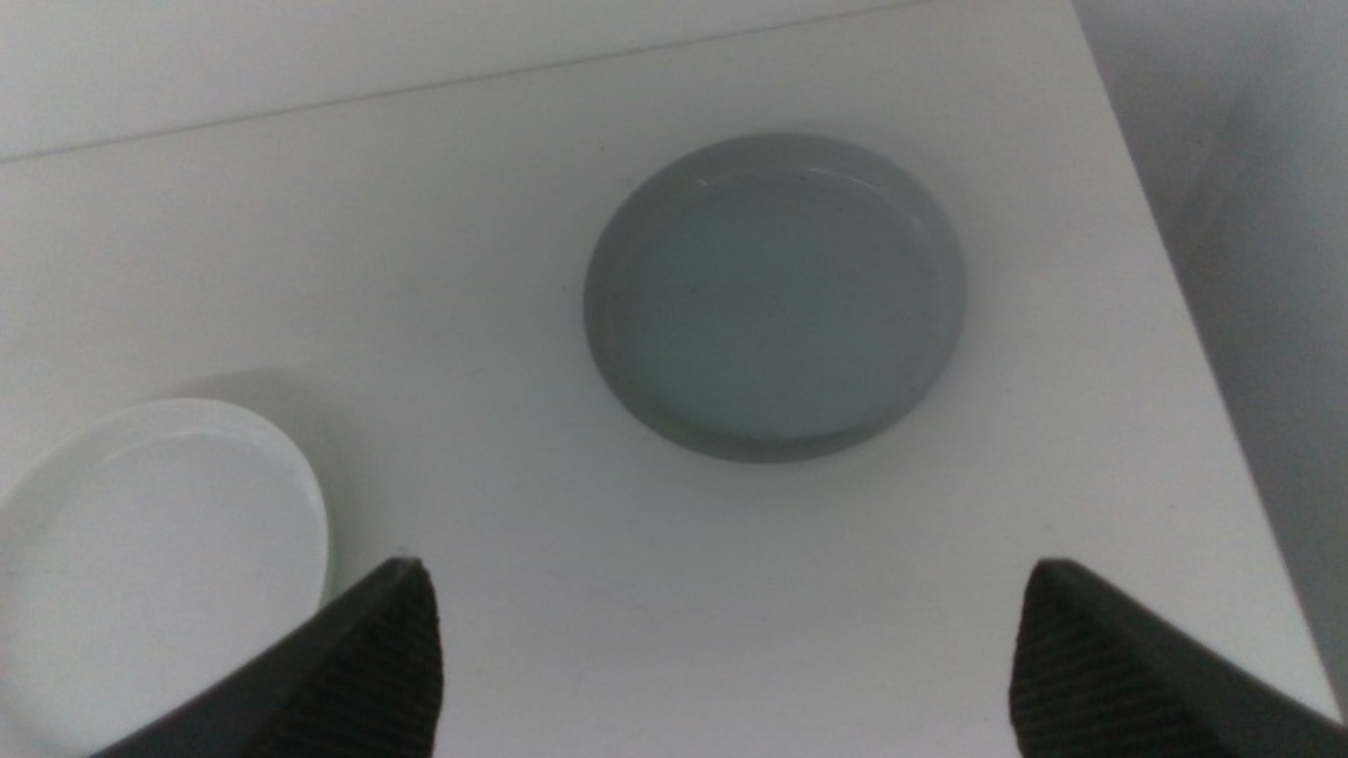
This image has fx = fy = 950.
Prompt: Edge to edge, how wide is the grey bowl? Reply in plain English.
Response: About 18.9 cm, judging by the image.

